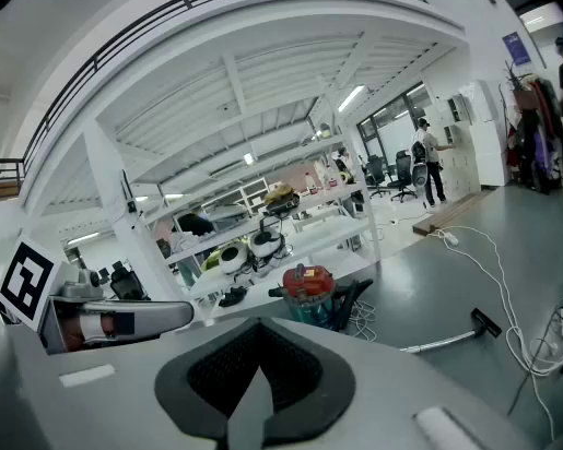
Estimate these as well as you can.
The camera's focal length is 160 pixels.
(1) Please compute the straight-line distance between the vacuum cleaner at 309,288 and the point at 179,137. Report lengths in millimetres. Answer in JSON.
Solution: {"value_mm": 3293}
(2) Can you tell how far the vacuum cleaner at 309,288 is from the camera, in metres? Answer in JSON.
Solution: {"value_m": 0.850}
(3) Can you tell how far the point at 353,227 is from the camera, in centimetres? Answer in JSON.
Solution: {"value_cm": 150.0}
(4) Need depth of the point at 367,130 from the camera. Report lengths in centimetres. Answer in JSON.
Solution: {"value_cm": 523.8}
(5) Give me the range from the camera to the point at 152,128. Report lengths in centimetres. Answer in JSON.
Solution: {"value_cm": 188.3}
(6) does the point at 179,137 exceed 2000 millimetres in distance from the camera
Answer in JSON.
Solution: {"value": true}
